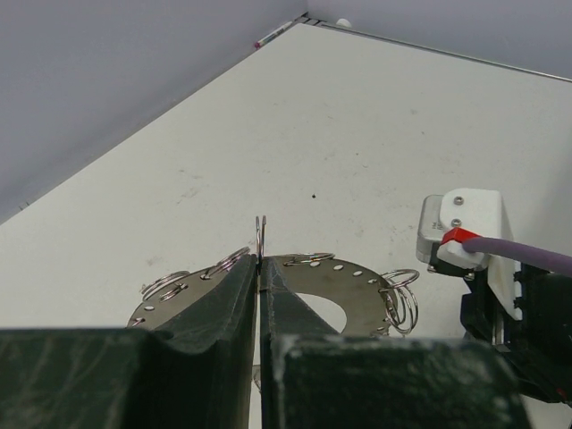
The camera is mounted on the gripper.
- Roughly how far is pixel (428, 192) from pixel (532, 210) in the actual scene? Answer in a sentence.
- My estimate is 12.0 centimetres.
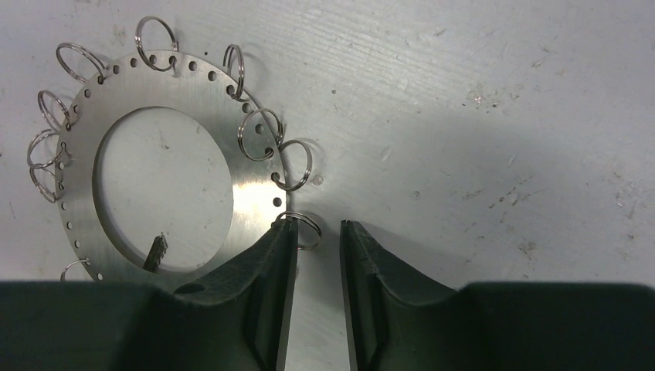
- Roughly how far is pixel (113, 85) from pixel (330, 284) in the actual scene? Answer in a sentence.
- My estimate is 15.0 centimetres.
